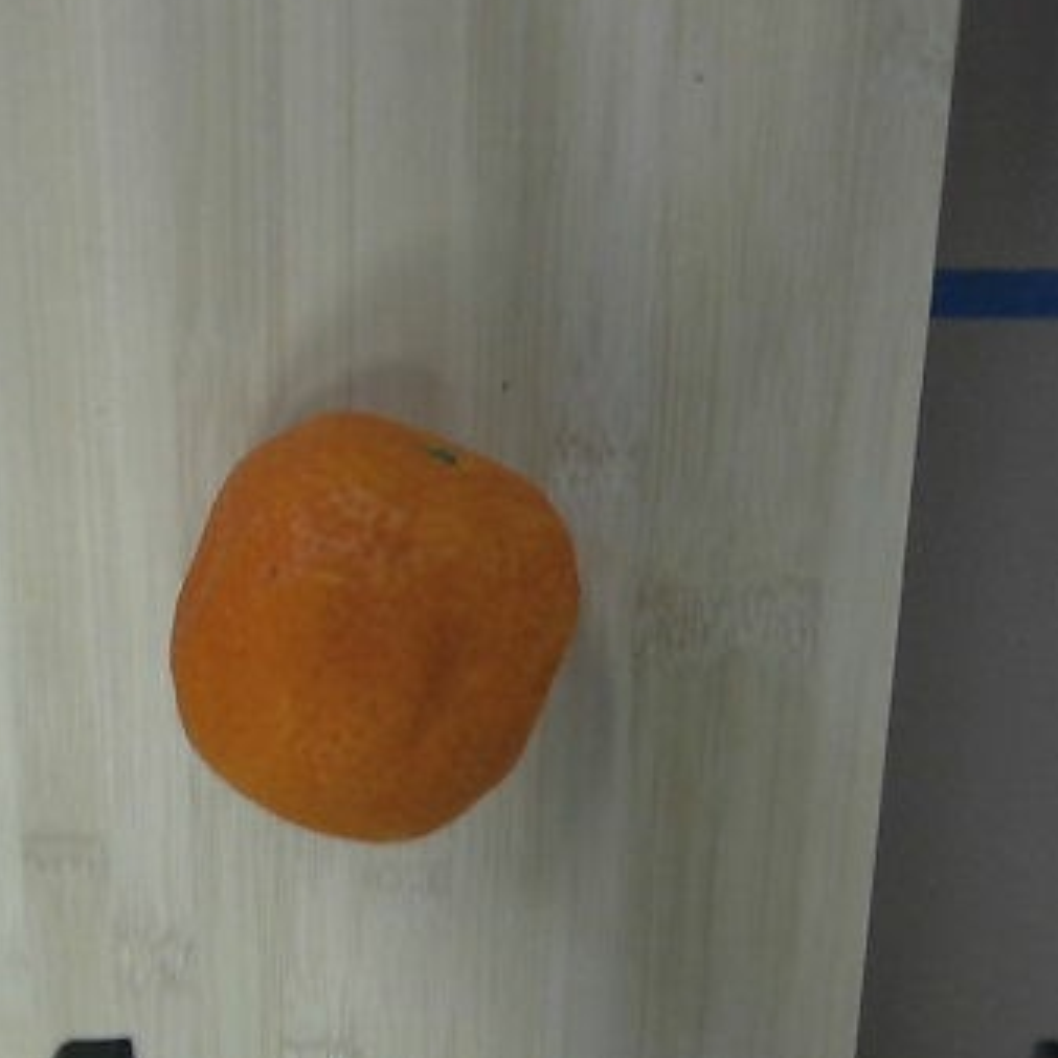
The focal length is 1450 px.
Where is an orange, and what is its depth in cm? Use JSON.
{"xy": [381, 588], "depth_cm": 21.0}
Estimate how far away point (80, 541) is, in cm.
25.6
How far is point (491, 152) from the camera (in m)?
0.237
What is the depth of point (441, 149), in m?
0.237
